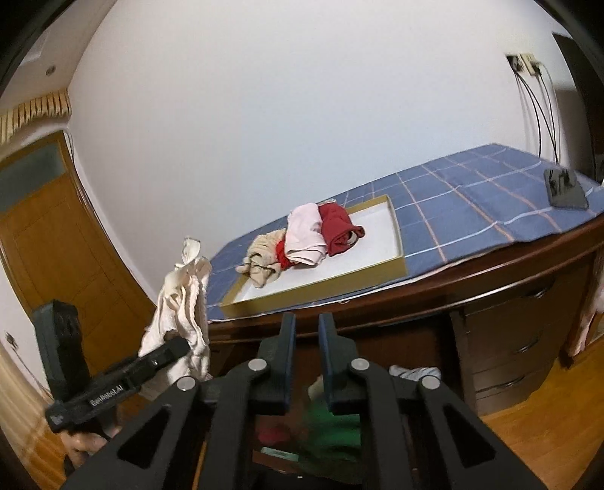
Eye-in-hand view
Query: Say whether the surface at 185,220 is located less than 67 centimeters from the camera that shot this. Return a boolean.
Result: false
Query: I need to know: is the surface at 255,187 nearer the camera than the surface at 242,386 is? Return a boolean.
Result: false
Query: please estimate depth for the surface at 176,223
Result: about 104.9 centimeters
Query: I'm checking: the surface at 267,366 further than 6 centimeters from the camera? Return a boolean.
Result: true
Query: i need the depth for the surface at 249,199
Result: about 87.3 centimeters
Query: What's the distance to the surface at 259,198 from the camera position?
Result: about 85.9 centimeters
